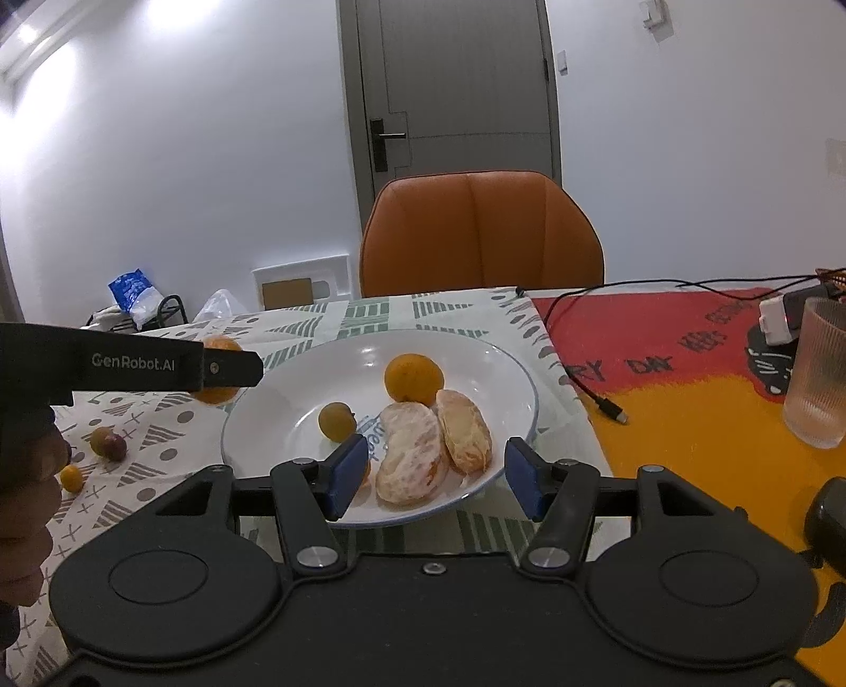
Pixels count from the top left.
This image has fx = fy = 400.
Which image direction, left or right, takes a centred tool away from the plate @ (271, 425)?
right
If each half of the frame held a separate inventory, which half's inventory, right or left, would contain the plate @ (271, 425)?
left
